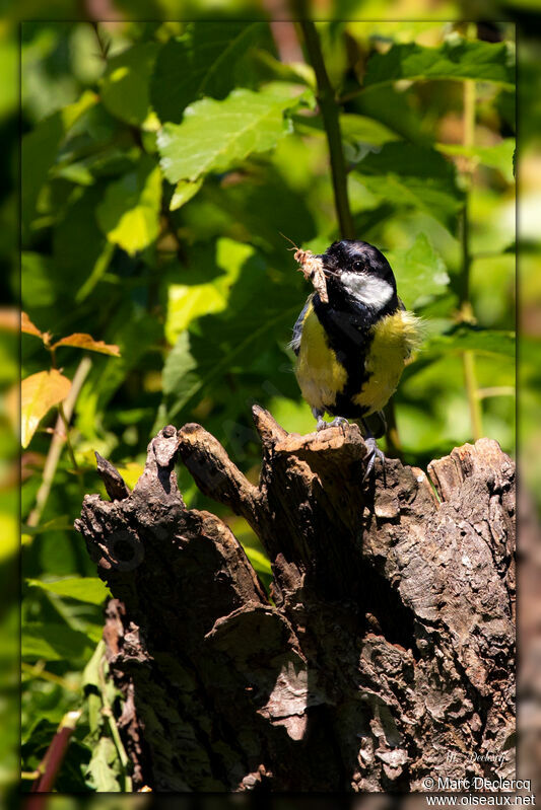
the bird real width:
5.9 cm
